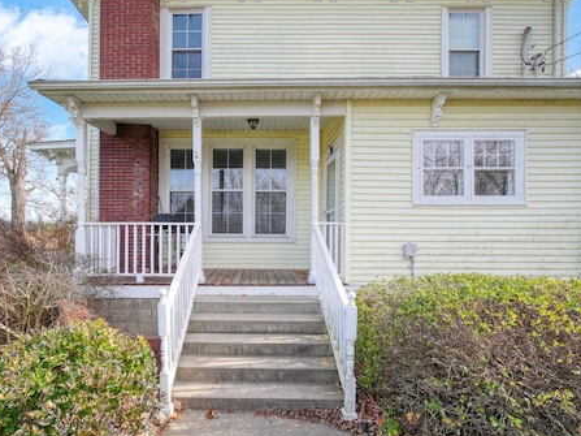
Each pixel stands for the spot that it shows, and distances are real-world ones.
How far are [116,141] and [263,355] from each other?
4911mm

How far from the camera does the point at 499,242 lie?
21.3 feet

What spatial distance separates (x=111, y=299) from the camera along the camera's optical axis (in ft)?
17.0

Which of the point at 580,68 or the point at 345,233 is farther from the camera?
the point at 580,68

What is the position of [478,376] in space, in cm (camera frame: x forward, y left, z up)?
(240, -117, -100)

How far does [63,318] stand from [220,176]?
13.8ft

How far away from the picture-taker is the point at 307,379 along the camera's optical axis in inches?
154

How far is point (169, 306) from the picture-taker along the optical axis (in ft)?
11.8

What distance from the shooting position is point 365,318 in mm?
3774

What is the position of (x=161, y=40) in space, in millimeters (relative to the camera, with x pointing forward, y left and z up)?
(7529, 2663, 3601)

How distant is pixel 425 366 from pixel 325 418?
124cm

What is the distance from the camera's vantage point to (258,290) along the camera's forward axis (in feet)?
17.7

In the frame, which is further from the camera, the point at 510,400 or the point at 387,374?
the point at 387,374

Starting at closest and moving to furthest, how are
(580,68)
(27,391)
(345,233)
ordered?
(27,391) → (345,233) → (580,68)

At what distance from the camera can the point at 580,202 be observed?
660cm

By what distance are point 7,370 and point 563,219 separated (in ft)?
25.3

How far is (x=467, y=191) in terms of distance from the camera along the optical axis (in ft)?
21.3

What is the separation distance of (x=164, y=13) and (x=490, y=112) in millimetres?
6464

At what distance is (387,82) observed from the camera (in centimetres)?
581

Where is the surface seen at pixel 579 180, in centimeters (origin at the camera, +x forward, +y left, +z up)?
(661, -467, 59)

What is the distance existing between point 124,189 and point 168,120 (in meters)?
1.53

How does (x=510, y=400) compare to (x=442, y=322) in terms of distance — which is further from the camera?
(x=442, y=322)

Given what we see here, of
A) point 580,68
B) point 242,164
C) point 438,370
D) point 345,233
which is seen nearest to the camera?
point 438,370
